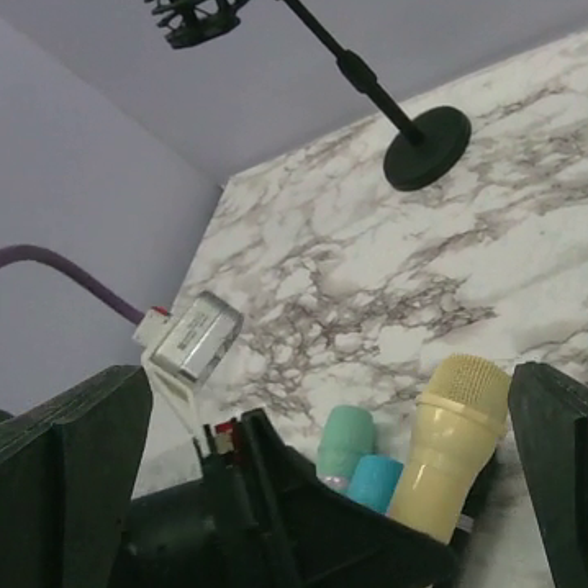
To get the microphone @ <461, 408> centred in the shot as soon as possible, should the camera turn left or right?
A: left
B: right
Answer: B
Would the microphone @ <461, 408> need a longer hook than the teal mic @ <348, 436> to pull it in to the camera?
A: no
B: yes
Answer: A
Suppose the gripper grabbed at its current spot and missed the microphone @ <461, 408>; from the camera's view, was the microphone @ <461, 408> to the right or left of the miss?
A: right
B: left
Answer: A
